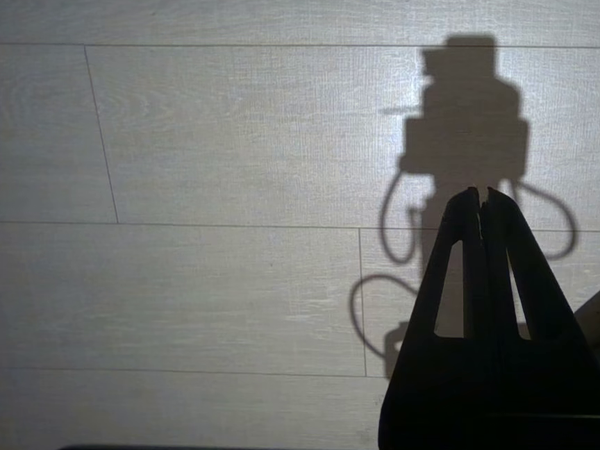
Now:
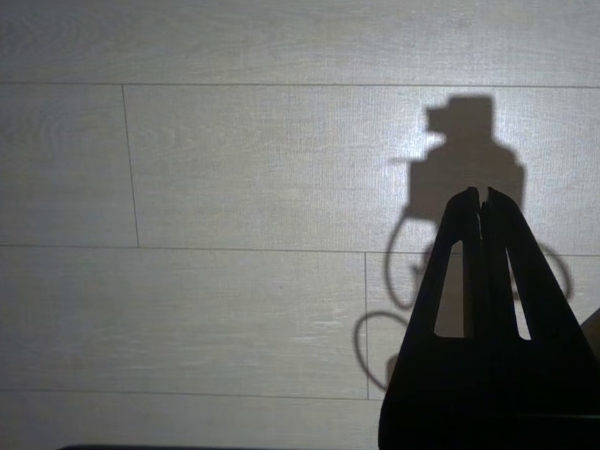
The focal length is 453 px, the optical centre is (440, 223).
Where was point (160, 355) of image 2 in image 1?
[150, 334]
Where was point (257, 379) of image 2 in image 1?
[251, 357]
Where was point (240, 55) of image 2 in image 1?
[214, 11]
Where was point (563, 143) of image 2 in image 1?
[573, 110]
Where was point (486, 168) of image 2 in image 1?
[488, 137]
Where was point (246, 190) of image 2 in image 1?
[229, 163]
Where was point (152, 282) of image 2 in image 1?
[135, 259]
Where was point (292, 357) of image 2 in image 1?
[286, 336]
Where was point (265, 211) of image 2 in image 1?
[251, 185]
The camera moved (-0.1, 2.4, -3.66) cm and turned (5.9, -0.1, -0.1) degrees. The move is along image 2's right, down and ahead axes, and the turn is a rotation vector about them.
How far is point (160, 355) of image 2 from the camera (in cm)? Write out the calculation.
Match in image 1: (150, 334)
Lens distortion: small
Corrected for the turn = (150, 334) rotated by (-5.9, 0.1, 0.1) degrees = (142, 384)
Parallax in y = 384 − 355 = 29 px
Pixels from centre = 384 − 223 = 161 px
Depth = (focal length × move down − pixels from centre × move ahead) / parallax = (453 × 2.4 − 161 × (-3.66)) / 29 = (1087.2 − (-589.26)) / 29 = 1676.46 / 29 = 57.8 cm
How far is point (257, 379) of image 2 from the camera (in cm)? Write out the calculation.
Match in image 1: (251, 357)
Lens distortion: small
Corrected for the turn = (251, 357) rotated by (-5.9, 0.1, 0.1) degrees = (245, 409)
Parallax in y = 409 − 379 = 30 px
Pixels from centre = 409 − 223 = 186 px
Depth = (focal length × move down − pixels from centre × move ahead) / parallax = (453 × 2.4 − 186 × (-3.66)) / 30 = (1087.2 − (-680.76)) / 30 = 1767.96 / 30 = 58.9 cm
